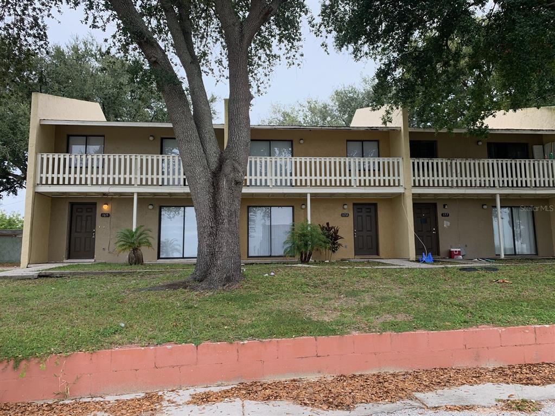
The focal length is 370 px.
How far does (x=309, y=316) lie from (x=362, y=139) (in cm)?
1026

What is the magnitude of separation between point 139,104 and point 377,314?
62.9 feet

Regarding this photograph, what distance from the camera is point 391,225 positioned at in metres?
13.9

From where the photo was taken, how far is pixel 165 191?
39.5 ft

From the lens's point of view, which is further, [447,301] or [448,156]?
[448,156]

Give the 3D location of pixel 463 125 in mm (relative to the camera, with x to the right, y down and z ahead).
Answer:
(6196, -2745, 12367)

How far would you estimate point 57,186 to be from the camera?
11766 mm

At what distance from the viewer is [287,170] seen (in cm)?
1267

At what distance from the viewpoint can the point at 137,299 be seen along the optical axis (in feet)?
19.7

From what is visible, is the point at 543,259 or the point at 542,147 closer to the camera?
the point at 543,259

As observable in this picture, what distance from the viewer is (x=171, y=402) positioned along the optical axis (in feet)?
12.1

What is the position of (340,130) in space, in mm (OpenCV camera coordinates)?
(2311, -2815, 13484)

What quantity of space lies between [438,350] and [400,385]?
918 mm

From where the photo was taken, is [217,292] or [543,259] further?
[543,259]

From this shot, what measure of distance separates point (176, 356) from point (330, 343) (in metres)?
1.81

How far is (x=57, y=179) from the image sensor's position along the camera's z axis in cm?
1225

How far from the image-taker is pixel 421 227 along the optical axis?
46.5 ft

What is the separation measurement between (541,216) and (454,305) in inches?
450

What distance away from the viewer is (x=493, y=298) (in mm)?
6254

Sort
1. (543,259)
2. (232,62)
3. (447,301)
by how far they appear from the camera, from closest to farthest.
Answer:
1. (447,301)
2. (232,62)
3. (543,259)

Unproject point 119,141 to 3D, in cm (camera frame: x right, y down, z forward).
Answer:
(-578, -243, 1352)

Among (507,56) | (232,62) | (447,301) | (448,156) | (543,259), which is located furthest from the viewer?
(448,156)

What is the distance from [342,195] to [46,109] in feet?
34.0
